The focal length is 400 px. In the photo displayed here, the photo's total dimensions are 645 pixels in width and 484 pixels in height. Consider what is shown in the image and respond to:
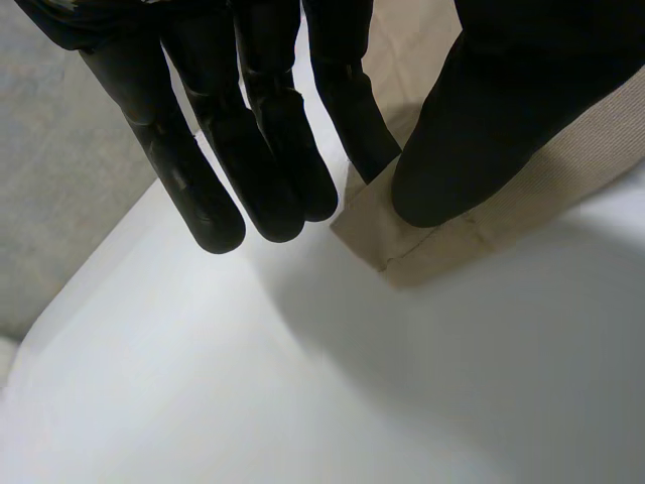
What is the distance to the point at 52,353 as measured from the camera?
1.320ft

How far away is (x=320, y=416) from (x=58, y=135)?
0.488 meters

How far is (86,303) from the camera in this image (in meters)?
0.425

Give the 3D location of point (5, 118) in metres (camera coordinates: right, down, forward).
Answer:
(-0.363, -0.145, 0.448)

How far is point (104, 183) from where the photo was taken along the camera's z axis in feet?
1.685

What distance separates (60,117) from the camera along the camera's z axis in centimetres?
47.0

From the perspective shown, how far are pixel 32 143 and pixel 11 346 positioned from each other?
26.0 cm

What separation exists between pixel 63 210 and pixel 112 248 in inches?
3.67

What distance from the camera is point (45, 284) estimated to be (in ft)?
1.718

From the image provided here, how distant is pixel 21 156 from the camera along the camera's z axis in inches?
18.34

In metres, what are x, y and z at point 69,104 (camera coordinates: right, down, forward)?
(-0.304, -0.169, 0.469)

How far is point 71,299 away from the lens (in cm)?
46.9

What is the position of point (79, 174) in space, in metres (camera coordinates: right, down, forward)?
(-0.310, -0.089, 0.498)

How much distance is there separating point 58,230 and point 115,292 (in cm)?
20.0

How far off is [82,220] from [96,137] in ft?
0.361

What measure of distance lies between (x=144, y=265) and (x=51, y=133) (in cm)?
23.8

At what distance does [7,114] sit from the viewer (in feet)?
1.467

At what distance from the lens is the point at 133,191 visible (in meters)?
0.532
